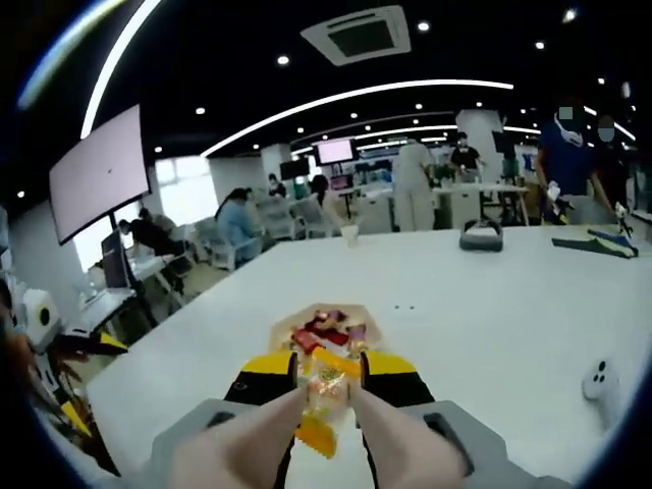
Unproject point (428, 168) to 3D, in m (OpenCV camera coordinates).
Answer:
(1.053, -0.897, 2.014)

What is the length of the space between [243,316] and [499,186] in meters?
3.253

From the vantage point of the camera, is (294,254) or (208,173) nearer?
(294,254)

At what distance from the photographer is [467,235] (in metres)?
0.634

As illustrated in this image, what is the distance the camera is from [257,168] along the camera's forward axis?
5.693 metres

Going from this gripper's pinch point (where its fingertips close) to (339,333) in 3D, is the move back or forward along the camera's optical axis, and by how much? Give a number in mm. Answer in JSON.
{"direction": "forward", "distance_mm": 254}

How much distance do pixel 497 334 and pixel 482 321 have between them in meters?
0.049

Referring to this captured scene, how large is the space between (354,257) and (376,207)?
1.989m

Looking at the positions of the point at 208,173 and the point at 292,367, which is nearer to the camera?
the point at 292,367

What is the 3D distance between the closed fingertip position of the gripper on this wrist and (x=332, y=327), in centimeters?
27.5

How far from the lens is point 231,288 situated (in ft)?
2.333

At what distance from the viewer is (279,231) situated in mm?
2578

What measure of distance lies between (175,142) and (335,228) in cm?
382.5

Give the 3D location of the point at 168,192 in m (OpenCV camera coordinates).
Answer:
(-3.679, -1.381, 3.780)

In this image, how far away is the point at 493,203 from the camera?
8.997 feet

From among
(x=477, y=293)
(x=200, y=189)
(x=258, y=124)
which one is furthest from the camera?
(x=200, y=189)

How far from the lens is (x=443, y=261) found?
60.5 cm

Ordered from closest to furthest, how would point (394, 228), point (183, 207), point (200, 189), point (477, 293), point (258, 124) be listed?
point (477, 293) → point (394, 228) → point (258, 124) → point (183, 207) → point (200, 189)

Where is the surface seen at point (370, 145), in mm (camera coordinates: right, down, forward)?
(1010, -2679, 4855)

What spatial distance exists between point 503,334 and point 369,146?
537.7cm

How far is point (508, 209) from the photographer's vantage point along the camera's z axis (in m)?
2.612

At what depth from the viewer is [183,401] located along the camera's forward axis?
0.250m

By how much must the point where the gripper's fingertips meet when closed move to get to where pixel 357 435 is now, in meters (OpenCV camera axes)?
(0.022, 0.169, 0.064)

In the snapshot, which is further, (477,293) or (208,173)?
(208,173)

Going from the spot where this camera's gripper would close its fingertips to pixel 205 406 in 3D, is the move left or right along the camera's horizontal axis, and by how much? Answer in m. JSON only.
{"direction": "left", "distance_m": 0.052}

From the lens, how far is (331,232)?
2.358 m

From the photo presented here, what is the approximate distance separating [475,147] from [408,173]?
3.697 metres
